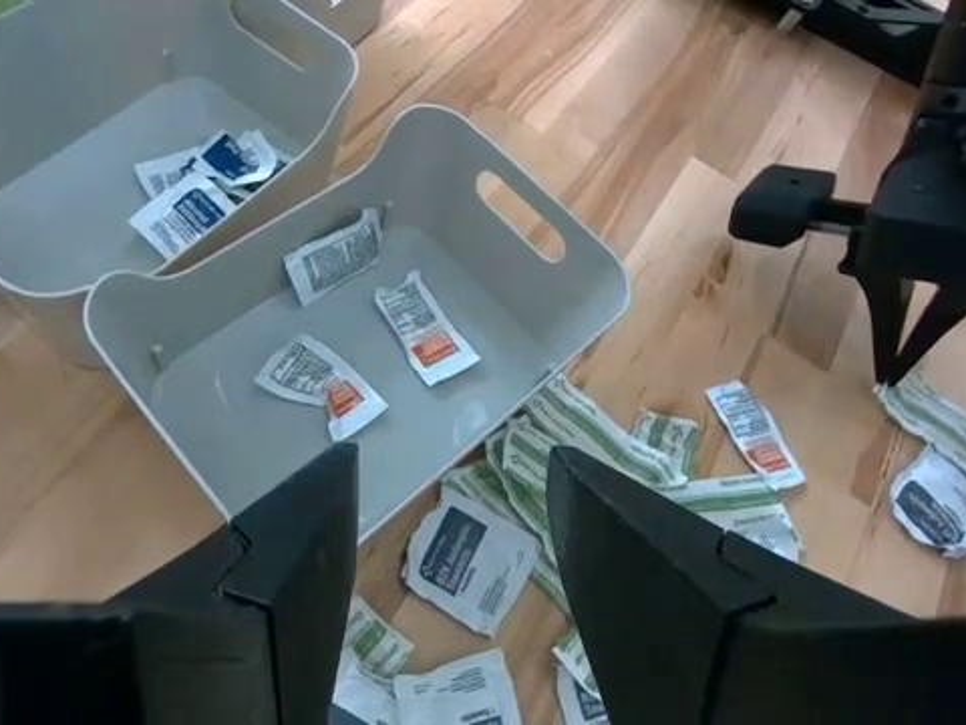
Input: The distance from the gripper fingertips to the strip seen at (747, 421) is what?
A: 0.629 m B: 0.301 m C: 0.144 m D: 0.069 m
Output: B
Input: The orange-red label seen at (435, 349): nearer than 0.13 m to the end effector's fingertips?
A: No B: Yes
Output: A
